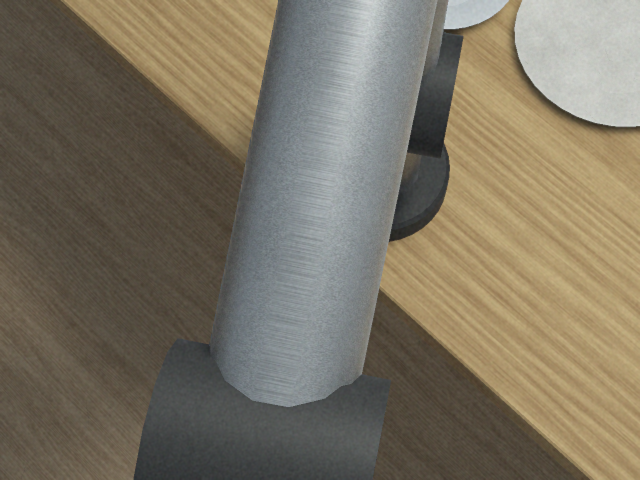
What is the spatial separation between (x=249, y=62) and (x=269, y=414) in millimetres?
757

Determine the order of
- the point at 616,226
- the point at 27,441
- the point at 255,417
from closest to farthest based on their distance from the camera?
the point at 255,417 < the point at 616,226 < the point at 27,441

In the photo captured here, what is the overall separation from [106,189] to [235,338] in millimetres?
1360

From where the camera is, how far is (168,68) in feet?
4.429

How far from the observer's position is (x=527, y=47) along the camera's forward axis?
4.426ft

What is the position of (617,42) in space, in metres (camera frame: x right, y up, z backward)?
(0.315, 0.209, -1.363)

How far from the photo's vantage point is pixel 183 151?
2014 mm

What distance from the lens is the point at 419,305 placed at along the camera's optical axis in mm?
1242

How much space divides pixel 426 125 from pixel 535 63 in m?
0.302

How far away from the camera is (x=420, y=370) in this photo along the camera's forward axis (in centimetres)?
186.8

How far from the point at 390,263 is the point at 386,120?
0.606 m

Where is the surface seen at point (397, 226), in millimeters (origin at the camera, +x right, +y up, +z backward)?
(75, 13, -1240)

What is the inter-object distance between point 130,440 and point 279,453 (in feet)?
3.998

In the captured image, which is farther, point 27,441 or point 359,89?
point 27,441

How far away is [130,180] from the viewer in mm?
1992

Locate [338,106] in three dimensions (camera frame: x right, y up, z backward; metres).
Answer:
(0.009, 0.068, -0.651)

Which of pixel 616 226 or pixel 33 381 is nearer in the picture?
pixel 616 226

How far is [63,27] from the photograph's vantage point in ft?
6.914

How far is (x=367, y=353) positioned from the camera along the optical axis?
6.162 ft

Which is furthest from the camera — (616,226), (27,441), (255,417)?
(27,441)

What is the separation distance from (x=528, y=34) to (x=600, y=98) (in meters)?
0.103

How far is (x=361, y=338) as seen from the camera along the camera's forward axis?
26.58 inches
